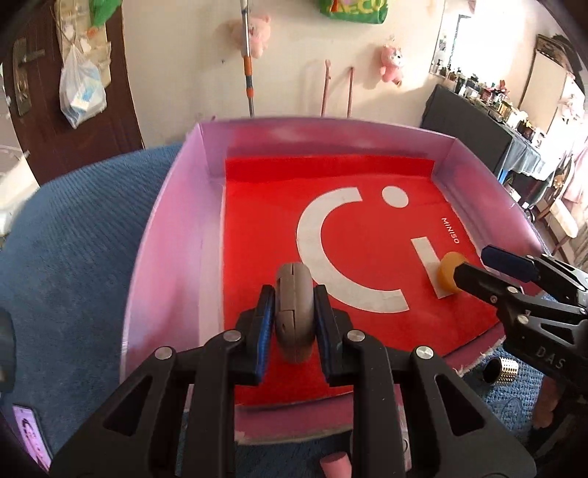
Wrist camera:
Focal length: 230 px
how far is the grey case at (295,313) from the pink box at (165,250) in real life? About 0.079 m, straight-line.
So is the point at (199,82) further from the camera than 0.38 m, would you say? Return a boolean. True
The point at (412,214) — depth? I'd estimate 0.220 m.
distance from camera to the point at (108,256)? Close to 0.162 m.
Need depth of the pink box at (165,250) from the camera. Depth: 0.115 m.
